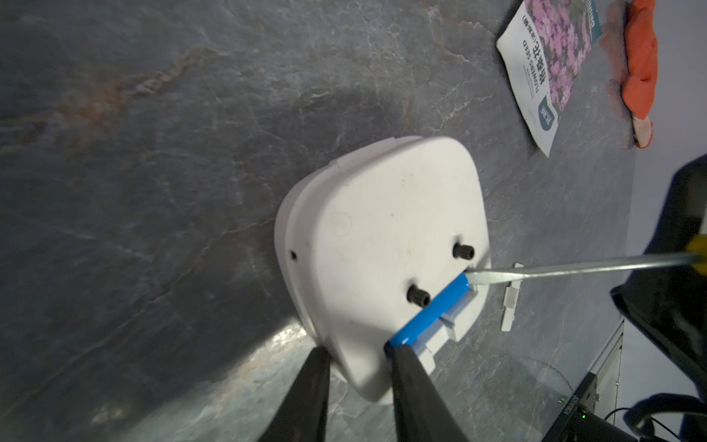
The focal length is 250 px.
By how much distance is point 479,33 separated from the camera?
164mm

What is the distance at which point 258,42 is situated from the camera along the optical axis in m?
0.093

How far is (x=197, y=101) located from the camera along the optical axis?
3.32 inches

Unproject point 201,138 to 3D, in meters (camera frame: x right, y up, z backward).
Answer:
(-0.054, 0.026, -0.086)

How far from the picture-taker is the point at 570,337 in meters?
0.330

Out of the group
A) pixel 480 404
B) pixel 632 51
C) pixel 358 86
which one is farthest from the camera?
pixel 632 51

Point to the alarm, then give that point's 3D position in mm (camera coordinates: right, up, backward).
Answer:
[383,229], at (9, -4, -86)

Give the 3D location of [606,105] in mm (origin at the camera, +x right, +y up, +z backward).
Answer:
(327, 137, -324)

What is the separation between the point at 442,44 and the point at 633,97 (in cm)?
41.3

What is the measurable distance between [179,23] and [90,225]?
0.065 meters

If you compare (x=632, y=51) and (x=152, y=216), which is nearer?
(x=152, y=216)

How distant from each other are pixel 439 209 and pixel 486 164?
109mm

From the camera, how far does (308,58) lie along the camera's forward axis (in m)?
0.104

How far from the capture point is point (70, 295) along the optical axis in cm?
7.2

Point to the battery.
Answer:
[428, 311]

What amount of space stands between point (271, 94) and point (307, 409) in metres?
0.100

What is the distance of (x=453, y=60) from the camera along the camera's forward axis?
0.500 feet

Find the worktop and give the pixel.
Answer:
(152, 153)

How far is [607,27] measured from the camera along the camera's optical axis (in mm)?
300

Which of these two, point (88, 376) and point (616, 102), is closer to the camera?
point (88, 376)
